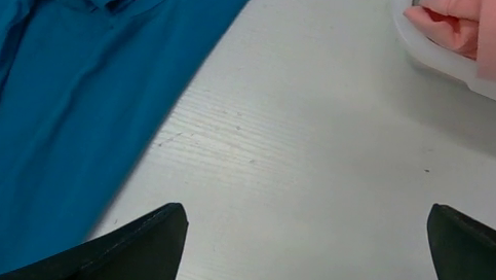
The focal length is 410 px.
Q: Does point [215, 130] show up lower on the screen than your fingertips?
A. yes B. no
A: B.
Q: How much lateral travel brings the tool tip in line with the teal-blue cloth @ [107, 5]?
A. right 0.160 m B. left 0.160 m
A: B.
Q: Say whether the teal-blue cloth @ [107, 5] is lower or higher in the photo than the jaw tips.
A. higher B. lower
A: A.
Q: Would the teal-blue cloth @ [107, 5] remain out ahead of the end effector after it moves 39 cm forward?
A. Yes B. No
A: B.
